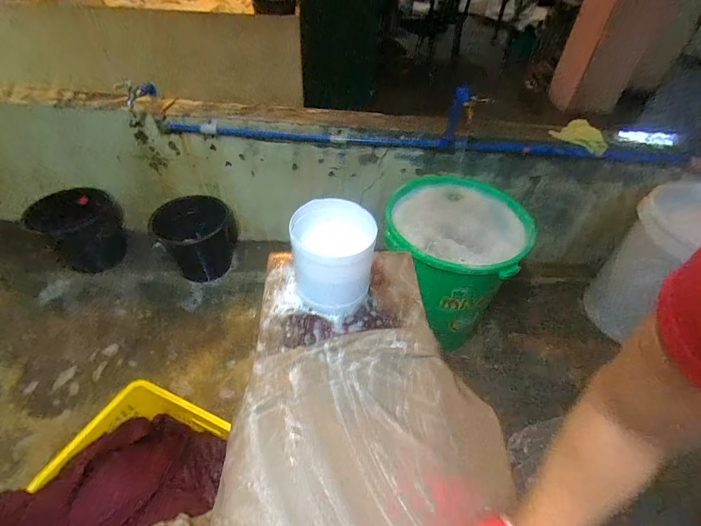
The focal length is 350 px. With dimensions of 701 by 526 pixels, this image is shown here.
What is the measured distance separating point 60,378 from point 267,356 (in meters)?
1.085

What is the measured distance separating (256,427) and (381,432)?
19.1 cm

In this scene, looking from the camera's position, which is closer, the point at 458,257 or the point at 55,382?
the point at 458,257

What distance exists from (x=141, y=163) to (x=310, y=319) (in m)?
1.214

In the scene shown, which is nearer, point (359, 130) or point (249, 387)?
point (249, 387)

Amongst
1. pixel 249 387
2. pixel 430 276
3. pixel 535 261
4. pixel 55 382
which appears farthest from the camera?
pixel 535 261

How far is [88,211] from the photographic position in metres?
1.534

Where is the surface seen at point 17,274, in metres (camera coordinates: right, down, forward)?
(-1.389, 0.048, 1.453)

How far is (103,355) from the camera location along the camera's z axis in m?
1.289

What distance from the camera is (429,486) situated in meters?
0.493

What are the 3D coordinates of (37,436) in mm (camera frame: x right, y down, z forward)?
(-977, 540, 1085)

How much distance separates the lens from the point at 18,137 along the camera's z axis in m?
1.389

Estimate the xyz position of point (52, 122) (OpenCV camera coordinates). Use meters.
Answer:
(-1.134, -0.534, 1.325)

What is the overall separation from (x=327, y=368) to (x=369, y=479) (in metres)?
0.177

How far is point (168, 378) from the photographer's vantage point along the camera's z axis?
125.2 cm

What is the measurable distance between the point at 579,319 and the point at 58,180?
234.9 cm

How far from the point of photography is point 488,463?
52.4 cm

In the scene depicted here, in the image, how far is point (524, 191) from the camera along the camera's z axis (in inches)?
56.88

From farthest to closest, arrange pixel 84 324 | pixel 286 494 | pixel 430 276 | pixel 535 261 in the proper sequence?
pixel 535 261
pixel 84 324
pixel 430 276
pixel 286 494

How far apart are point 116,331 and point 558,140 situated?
1.830 meters

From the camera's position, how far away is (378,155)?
134.9cm

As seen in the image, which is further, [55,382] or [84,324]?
[84,324]

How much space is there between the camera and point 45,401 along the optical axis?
3.809 ft
